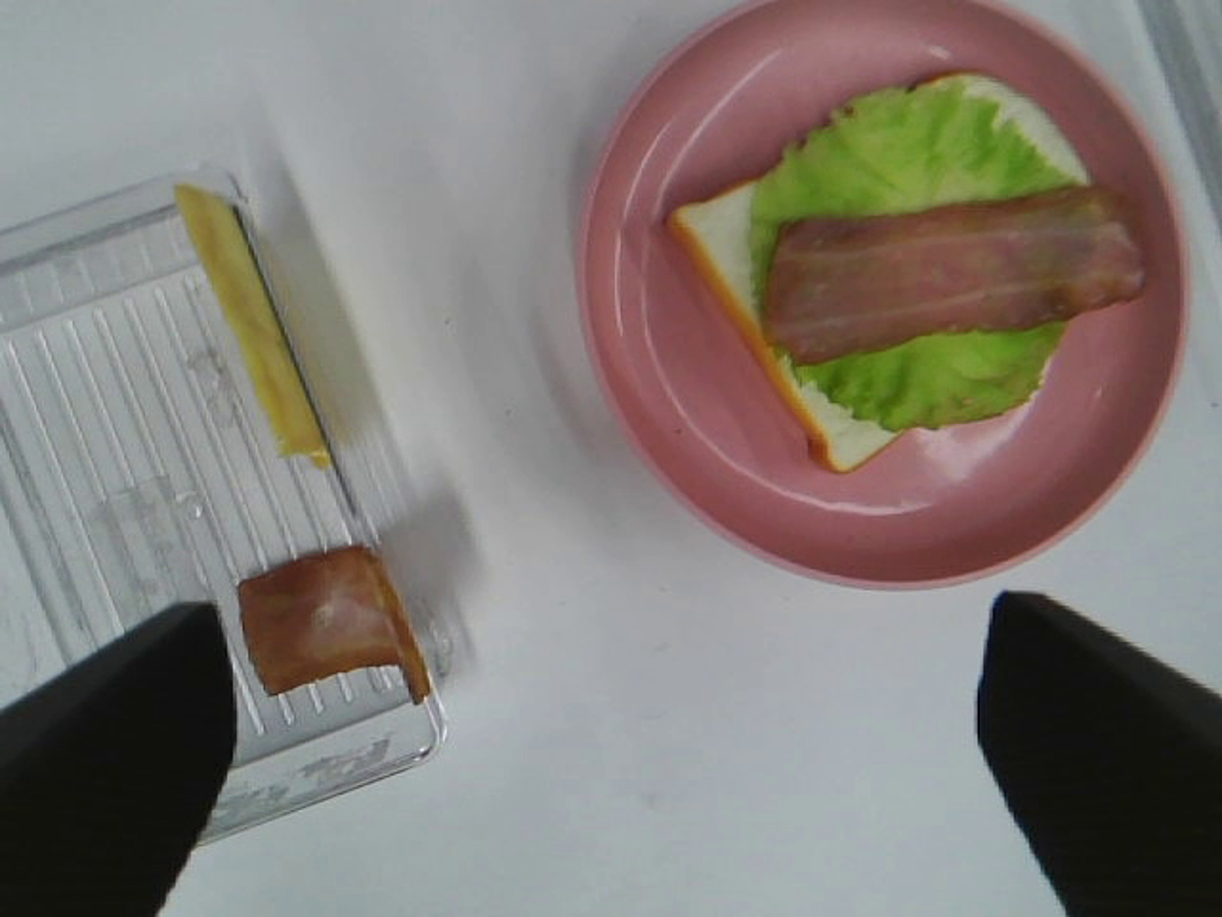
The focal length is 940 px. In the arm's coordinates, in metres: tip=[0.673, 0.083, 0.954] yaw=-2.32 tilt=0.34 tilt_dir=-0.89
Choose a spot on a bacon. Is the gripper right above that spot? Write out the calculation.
Bacon: pixel (1024, 262)
Where the gripper would land: (564, 485)
Gap right in the image ≈ 0.152 m
Gap up in the image ≈ 0.080 m
Image right, in the arm's axes = (cos(yaw), sin(yaw)) = (cos(-2.32), sin(-2.32)) = (-0.681, -0.732)
Image up, in the arm's axes = (-sin(yaw), cos(yaw)) = (0.732, -0.681)
Move = gap right × image right + gap up × image up = 0.152 × (-0.681, -0.732) + 0.080 × (0.732, -0.681) = (-0.045, -0.166) m
Target = tip + move = (0.673, 0.083) + (-0.045, -0.166) = (0.628, -0.083) m
Distance to move = √((-0.045)² + (-0.166)²) = 0.172 m
Lined up (within 0.02 m)? 0.172 ≥ 0.02, so no
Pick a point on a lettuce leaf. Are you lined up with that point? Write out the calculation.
Lettuce leaf: pixel (902, 151)
Where the gripper would land: (564, 485)
Gap right in the image ≈ 0.112 m
Gap up in the image ≈ 0.118 m
Image right, in the arm's axes = (cos(yaw), sin(yaw)) = (cos(-2.32), sin(-2.32)) = (-0.681, -0.732)
Image up, in the arm's axes = (-sin(yaw), cos(yaw)) = (0.732, -0.681)
Move = gap right × image right + gap up × image up = 0.112 × (-0.681, -0.732) + 0.118 × (0.732, -0.681) = (0.010, -0.162) m
Target = tip + move = (0.673, 0.083) + (0.010, -0.162) = (0.683, -0.079) m
Distance to move = √(0.010² + (-0.162)²) = 0.162 m
Lined up (within 0.02 m)? 0.162 ≥ 0.02, so no
